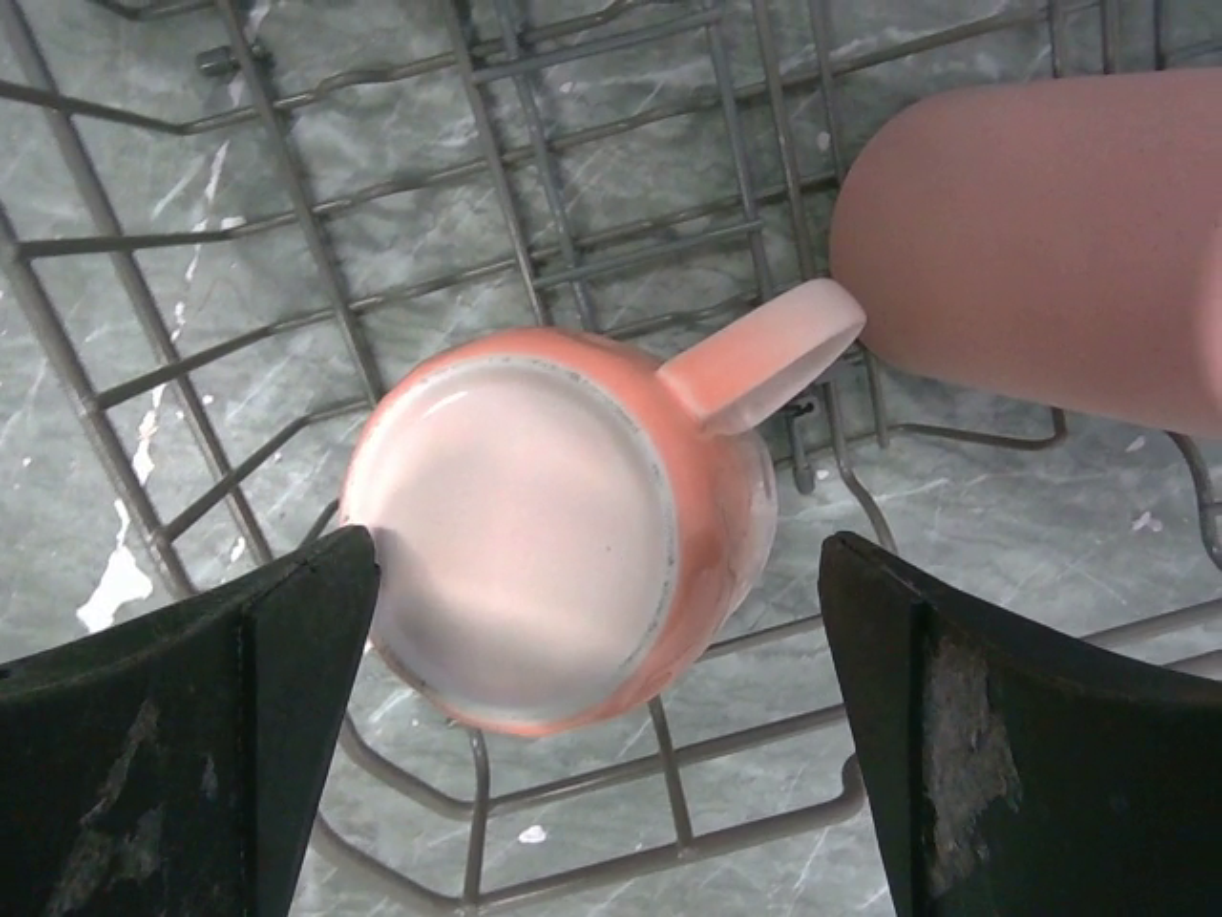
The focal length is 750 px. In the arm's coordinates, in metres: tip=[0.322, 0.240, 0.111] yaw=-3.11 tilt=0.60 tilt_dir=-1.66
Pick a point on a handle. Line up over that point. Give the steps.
Handle: pixel (745, 371)
Where the gripper would land: (609, 537)
Offset right in the picture ≈ 0.026 m
Offset up in the picture ≈ 0.033 m
Picture right, in the arm's axes = (cos(yaw), sin(yaw)) = (cos(-3.11), sin(-3.11)) = (-1.000, -0.032)
Picture up, in the arm's axes = (-sin(yaw), cos(yaw)) = (0.032, -1.000)
Move = offset right · picture right + offset up · picture up = 0.026 · (-1.000, -0.032) + 0.033 · (0.032, -1.000) = (-0.025, -0.034) m
Goal = tip + move = (0.322, 0.240) + (-0.025, -0.034) = (0.297, 0.206) m
Distance to move = √((-0.025)² + (-0.034)²) = 0.042 m
Lined up before moving (within 0.02 m)? 0.042 ≥ 0.02, so no
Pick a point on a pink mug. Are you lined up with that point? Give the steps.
Pink mug: pixel (562, 491)
Where the gripper would land: (609, 537)
Offset right in the picture ≈ -0.009 m
Offset up in the picture ≈ 0.015 m
Picture right, in the arm's axes = (cos(yaw), sin(yaw)) = (cos(-3.11), sin(-3.11)) = (-1.000, -0.032)
Picture up, in the arm's axes = (-sin(yaw), cos(yaw)) = (0.032, -1.000)
Move = offset right · picture right + offset up · picture up = -0.009 · (-1.000, -0.032) + 0.015 · (0.032, -1.000) = (0.009, -0.015) m
Goal = tip + move = (0.322, 0.240) + (0.009, -0.015) = (0.331, 0.225) m
Distance to move = √(0.009² + (-0.015)²) = 0.017 m
Lined up (within 0.02 m)? 0.017 < 0.02, so yes
